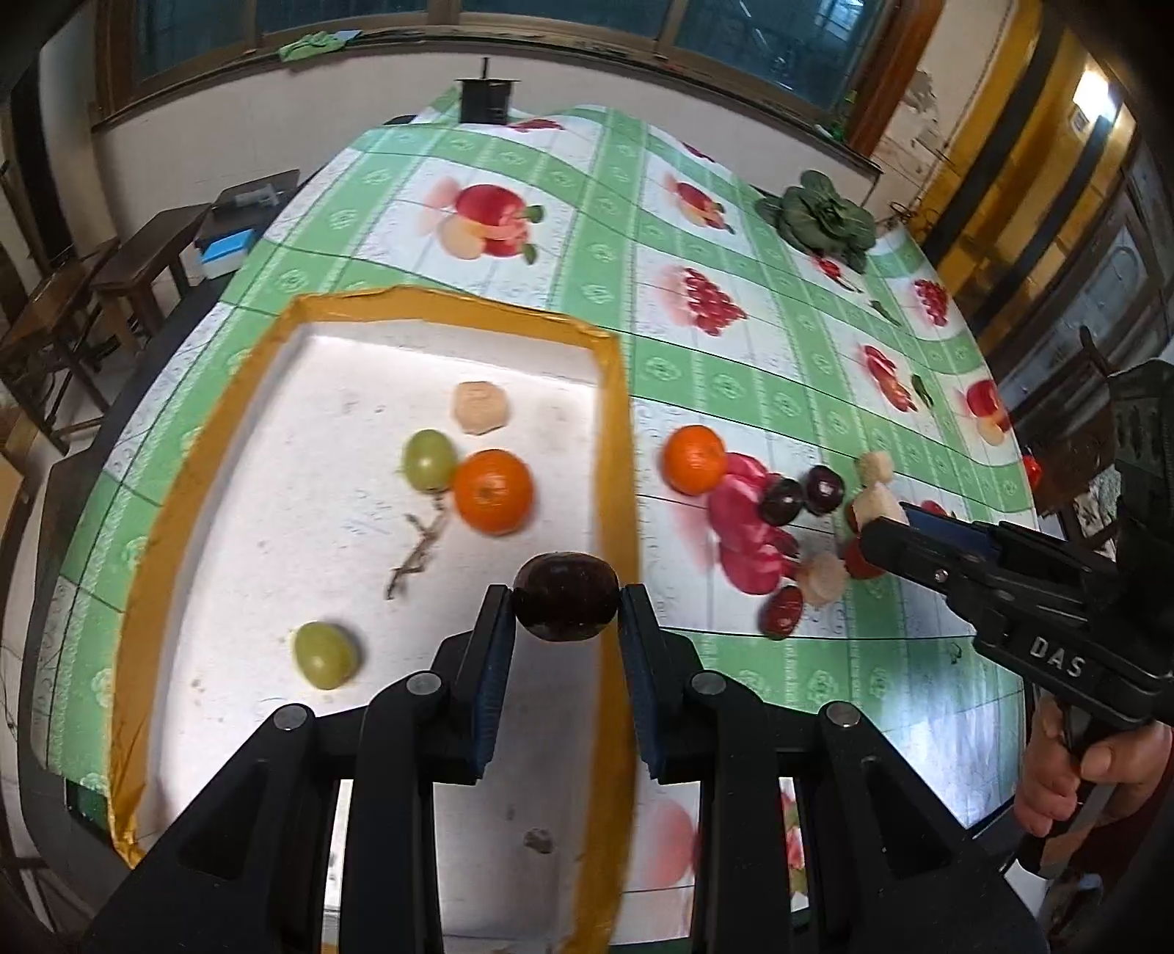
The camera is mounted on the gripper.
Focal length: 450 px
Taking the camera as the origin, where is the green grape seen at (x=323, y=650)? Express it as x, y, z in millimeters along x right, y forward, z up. (-89, 142, -63)
